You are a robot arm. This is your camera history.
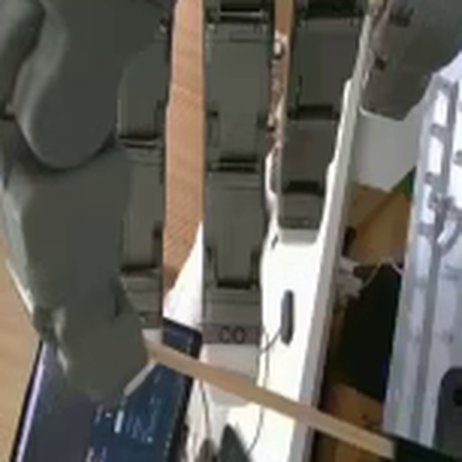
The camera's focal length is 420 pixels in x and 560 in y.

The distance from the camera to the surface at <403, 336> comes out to 25.1cm.
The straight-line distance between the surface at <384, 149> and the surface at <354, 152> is 5.7cm.
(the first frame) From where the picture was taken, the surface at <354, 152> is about 64.2cm away.
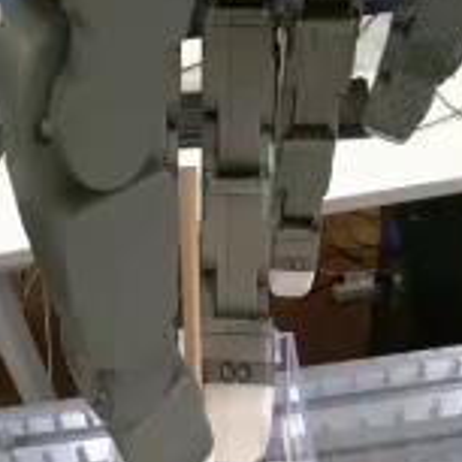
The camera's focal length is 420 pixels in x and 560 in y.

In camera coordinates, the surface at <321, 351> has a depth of 133.0cm.
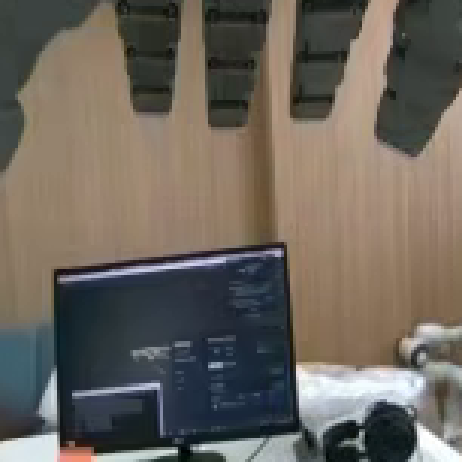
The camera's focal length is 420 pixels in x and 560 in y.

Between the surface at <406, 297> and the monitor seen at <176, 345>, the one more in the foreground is the monitor seen at <176, 345>.
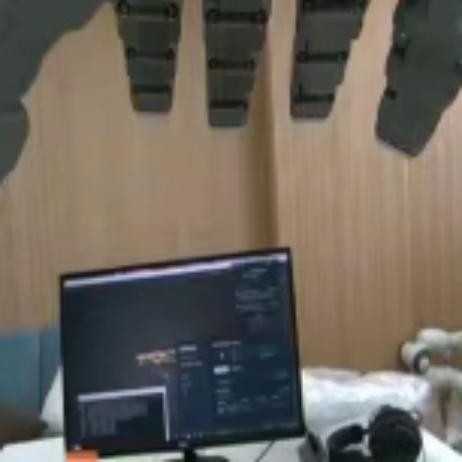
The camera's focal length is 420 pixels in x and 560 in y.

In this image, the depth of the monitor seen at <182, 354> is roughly 93.0cm.
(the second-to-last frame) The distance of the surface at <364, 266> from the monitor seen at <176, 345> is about 195.2cm.
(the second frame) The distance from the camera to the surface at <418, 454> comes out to 26.3cm.
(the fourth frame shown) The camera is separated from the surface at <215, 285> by 95.3cm.
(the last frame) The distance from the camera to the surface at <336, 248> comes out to 259.6cm.
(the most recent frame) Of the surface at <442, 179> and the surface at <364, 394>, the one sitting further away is the surface at <442, 179>.
